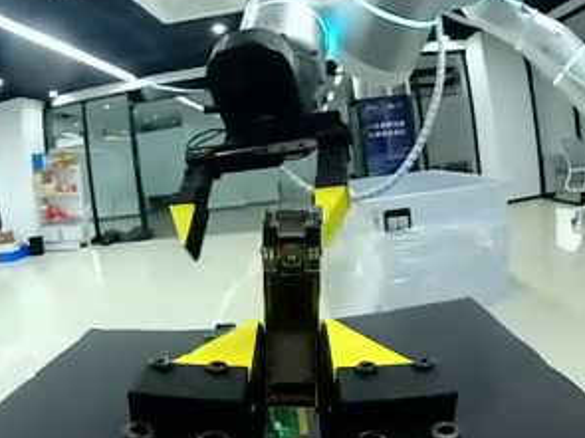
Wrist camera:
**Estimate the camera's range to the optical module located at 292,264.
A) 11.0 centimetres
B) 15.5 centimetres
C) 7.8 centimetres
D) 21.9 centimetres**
A) 11.0 centimetres

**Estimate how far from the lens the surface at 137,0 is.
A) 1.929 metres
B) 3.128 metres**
B) 3.128 metres

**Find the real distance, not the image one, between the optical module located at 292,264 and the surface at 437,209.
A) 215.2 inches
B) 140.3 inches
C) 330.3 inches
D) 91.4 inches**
D) 91.4 inches

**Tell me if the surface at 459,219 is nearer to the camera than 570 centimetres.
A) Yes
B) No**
A) Yes

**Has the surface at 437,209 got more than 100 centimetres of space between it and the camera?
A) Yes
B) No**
A) Yes

